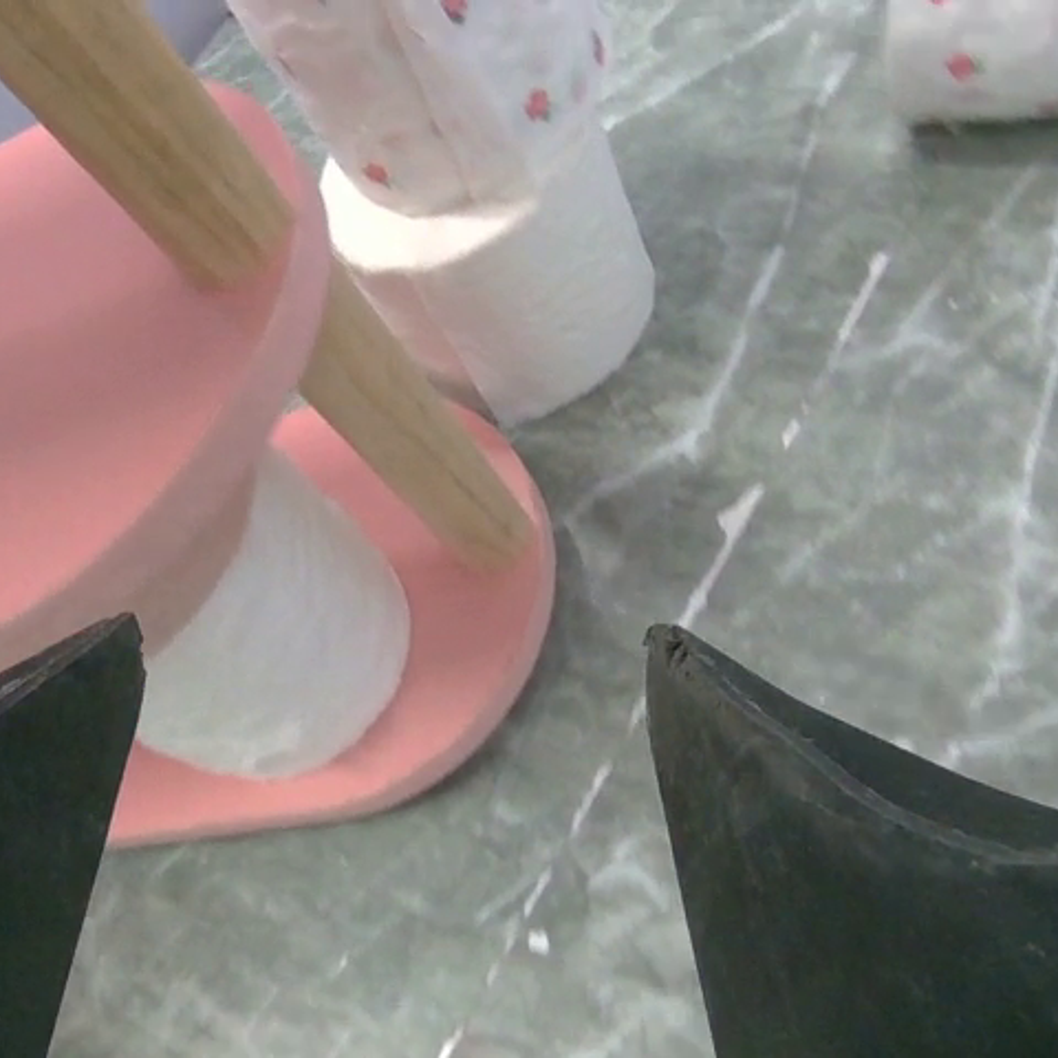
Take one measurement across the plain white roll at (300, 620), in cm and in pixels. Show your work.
Actual size ≈ 9.5 cm
Endpoints: (209, 770), (358, 528)
Size in pixels = sqrt((358 - 209)^2 + (770 - 528)^2) = 284 px
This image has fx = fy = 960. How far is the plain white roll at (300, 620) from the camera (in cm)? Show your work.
Depth = focal length * actual size / size in pixels = 960 * 9.5 / 284 = 32.1 cm
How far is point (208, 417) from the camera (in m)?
0.201
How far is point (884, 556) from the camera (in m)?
0.319
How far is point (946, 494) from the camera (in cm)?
31.9
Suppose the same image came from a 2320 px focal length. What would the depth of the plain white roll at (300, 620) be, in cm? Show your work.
Depth = focal length * actual size / size in pixels = 2320 * 9.5 / 284 = 77.6 cm
